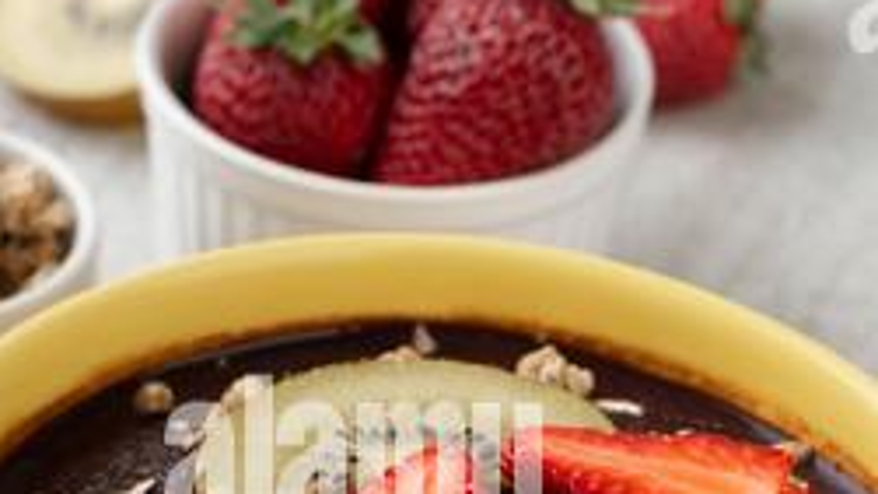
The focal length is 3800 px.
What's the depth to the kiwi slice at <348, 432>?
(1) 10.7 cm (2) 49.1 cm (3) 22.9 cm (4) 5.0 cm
(2)
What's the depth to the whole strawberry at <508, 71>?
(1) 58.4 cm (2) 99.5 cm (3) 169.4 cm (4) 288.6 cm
(1)
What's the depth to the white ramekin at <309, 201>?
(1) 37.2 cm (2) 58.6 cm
(2)
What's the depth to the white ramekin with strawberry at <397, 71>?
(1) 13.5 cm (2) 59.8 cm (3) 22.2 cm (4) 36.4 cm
(2)
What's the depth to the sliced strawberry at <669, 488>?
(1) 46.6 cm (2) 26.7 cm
(1)
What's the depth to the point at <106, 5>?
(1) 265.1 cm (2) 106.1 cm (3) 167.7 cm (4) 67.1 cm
(4)
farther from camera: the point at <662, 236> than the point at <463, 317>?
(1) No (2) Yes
(2)
